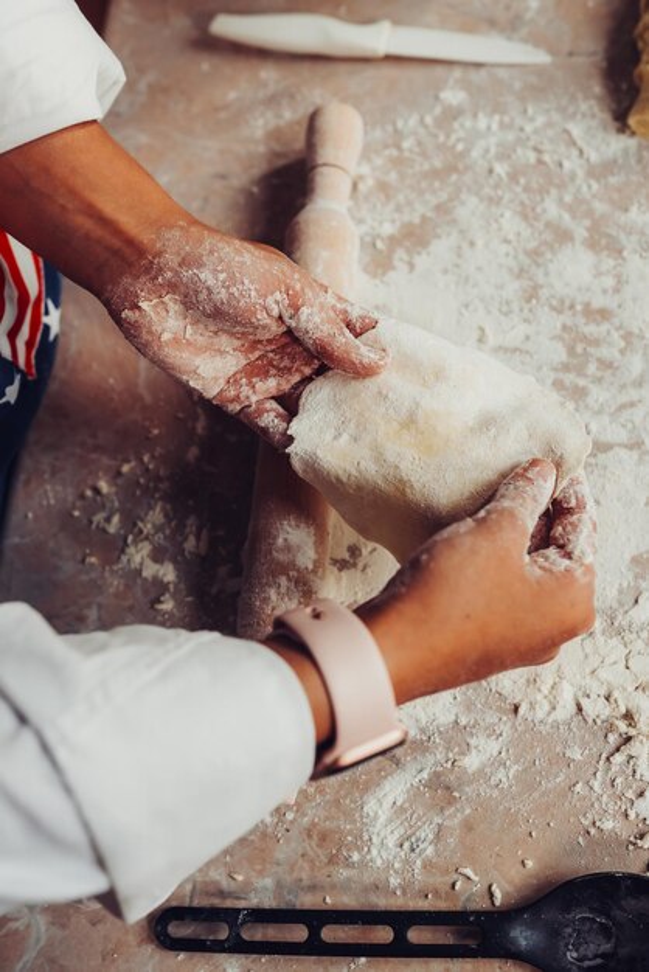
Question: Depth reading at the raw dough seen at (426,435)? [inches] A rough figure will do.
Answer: 33 inches

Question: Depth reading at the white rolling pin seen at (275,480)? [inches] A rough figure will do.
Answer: 36 inches

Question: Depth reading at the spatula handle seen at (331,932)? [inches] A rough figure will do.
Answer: 33 inches

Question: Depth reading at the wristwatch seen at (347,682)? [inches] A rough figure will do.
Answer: 28 inches

